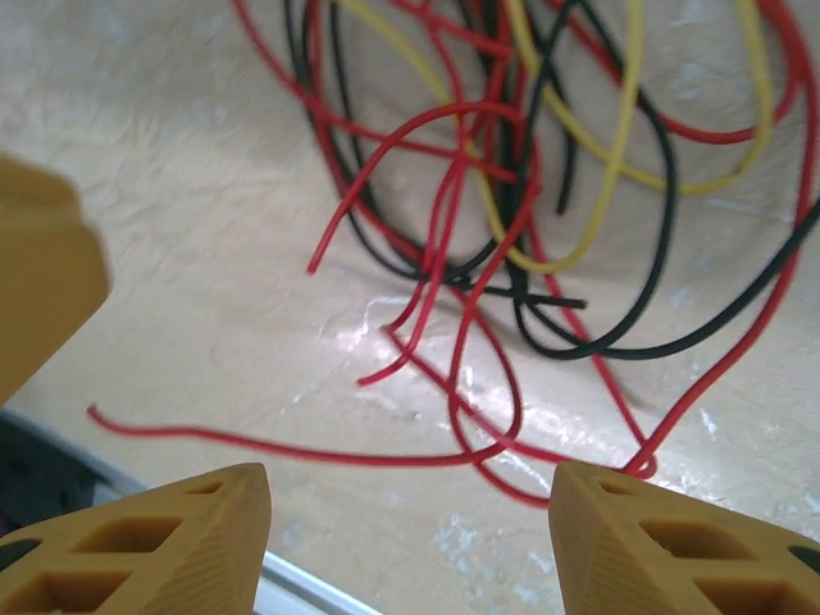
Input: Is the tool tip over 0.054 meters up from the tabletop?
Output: yes
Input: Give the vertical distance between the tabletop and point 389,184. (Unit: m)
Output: approximately 0.000 meters
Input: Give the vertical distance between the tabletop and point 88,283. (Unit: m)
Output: approximately 0.114 meters
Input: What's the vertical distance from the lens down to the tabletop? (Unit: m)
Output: approximately 0.181 meters
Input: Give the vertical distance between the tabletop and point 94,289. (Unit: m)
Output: approximately 0.112 meters
